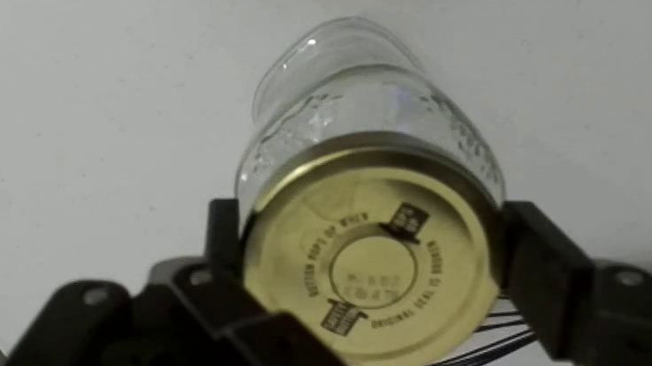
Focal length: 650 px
1. Depth reading at the lid at (370, 274), in centimetres? Just the number.
16.3
2. Which is nearer to us in this shot, point (130, 339) or point (583, 247)?
point (130, 339)
3. Need depth of point (117, 365) from the camera. Give it in centimetres. Just the number.
10.9
4. Could you tell me how far apart point (583, 247) and the lid at (370, 274) really are, in centimetres? Just the number.
24.7
5. From where this photo was taken, how far away is point (26, 100), in centimetres? Just the number.
33.4
